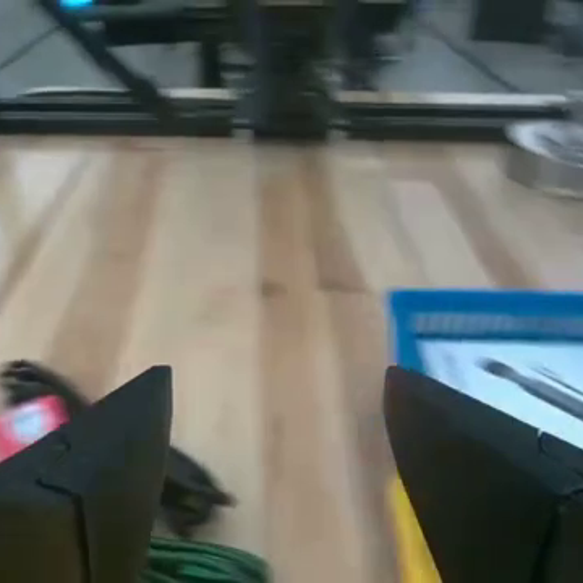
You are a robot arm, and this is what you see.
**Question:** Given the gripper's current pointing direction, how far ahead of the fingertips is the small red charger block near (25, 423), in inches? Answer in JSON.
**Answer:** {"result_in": 4.1}

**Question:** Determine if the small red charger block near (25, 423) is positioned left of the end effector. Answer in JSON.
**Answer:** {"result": true}

